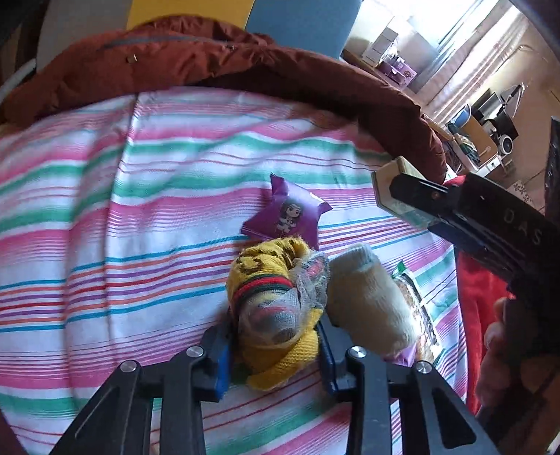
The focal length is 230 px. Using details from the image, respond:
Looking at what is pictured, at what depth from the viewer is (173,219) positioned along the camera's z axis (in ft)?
0.448

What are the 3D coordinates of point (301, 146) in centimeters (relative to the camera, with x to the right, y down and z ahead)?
(2.3, -8.6, 22.8)

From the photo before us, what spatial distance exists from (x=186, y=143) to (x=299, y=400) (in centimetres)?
21.3

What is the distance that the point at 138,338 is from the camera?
9.3 centimetres

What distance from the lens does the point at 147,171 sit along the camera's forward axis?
14.6 cm

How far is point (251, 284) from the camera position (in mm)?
86

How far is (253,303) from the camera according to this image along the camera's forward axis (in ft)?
0.268

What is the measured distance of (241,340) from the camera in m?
0.089

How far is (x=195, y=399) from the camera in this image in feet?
0.167

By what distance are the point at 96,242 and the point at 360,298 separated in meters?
0.162

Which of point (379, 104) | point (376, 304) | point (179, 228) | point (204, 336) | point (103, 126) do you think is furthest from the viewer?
point (379, 104)

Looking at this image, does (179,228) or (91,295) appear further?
(179,228)

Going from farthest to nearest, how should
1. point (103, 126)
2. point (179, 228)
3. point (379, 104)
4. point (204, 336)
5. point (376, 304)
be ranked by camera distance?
point (379, 104)
point (103, 126)
point (179, 228)
point (376, 304)
point (204, 336)

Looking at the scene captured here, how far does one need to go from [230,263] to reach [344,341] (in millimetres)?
86

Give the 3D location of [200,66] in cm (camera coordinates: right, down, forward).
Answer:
(-8.7, -18.6, 19.8)

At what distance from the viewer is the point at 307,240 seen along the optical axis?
0.148 m

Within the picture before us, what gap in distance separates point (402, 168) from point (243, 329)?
138mm

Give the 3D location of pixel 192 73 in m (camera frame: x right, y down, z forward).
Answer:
(-0.096, -0.179, 0.200)

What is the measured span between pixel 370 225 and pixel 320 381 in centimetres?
15.6

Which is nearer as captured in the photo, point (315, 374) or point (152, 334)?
point (152, 334)

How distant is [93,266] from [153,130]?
0.131 meters

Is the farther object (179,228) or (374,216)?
(374,216)

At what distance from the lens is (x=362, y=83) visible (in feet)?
0.813
